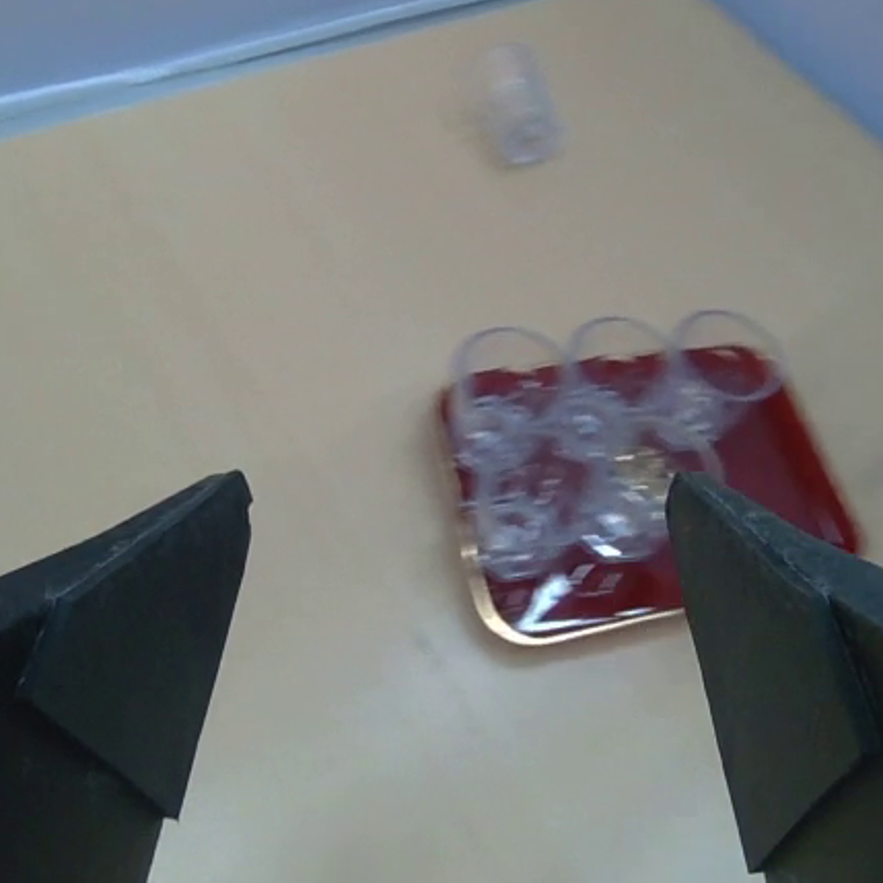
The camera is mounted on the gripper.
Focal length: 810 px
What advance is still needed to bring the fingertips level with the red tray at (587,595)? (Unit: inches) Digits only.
4.2
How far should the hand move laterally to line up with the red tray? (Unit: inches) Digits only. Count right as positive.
2.3
